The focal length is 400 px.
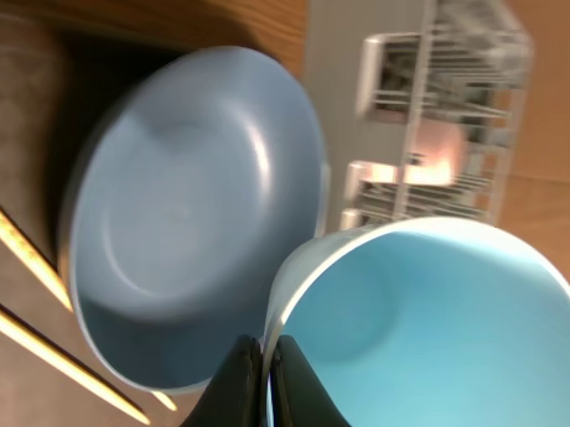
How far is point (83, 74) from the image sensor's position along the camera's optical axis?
191mm

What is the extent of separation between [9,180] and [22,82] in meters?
0.044

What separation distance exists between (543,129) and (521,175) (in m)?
0.088

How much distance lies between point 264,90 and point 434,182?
206mm

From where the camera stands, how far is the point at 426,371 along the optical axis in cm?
14.6

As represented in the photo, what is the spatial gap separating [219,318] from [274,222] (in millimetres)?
84

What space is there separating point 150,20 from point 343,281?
0.576 ft

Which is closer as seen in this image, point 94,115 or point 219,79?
point 94,115

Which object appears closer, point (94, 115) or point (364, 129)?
point (94, 115)

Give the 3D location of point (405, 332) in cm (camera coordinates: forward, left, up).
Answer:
(15.6, -4.5, -4.5)

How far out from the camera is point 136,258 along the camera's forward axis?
0.241 metres

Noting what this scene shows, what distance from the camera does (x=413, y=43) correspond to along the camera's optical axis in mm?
295

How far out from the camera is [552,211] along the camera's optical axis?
2.481 feet

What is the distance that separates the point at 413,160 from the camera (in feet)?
1.183

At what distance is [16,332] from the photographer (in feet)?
0.624

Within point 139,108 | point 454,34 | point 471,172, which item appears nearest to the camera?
point 139,108

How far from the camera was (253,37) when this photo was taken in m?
0.287

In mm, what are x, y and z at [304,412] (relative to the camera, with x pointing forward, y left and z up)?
(61, -3, -30)

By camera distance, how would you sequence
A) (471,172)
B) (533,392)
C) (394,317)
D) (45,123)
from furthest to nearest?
(471,172) > (45,123) > (394,317) > (533,392)

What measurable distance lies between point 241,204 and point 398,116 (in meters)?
0.136

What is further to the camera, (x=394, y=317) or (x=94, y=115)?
(x=94, y=115)

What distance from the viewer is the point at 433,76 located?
586mm

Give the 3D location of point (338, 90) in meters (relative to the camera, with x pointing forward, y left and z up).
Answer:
(0.325, -0.042, 0.098)
